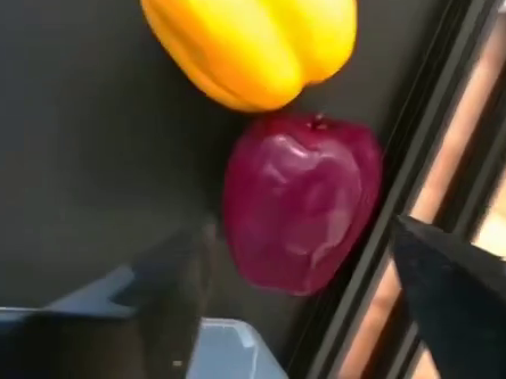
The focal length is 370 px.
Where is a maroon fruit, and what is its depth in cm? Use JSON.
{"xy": [302, 203], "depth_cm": 14.7}
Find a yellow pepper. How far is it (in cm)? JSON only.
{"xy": [251, 26], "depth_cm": 12.7}
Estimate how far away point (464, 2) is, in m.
0.209
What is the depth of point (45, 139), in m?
0.175
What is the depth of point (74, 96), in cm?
17.5
